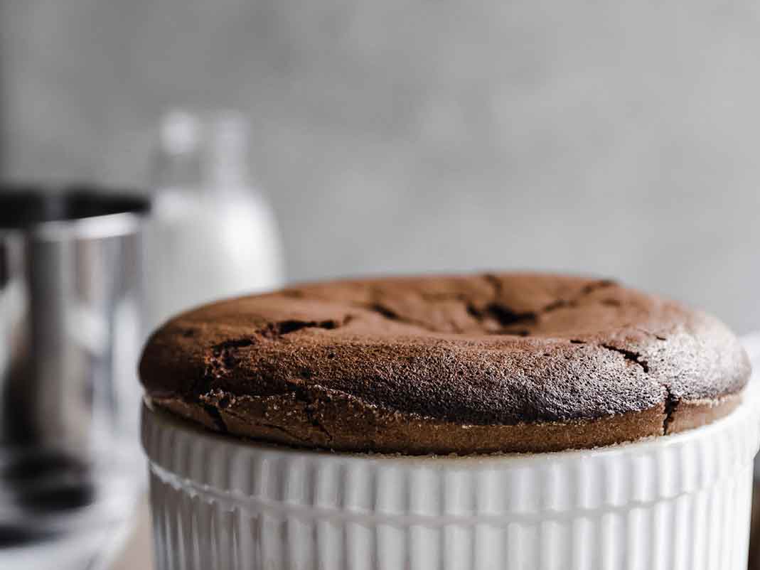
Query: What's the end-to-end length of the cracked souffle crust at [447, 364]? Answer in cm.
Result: 18.1 cm
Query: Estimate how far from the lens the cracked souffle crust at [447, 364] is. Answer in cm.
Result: 55.5 cm
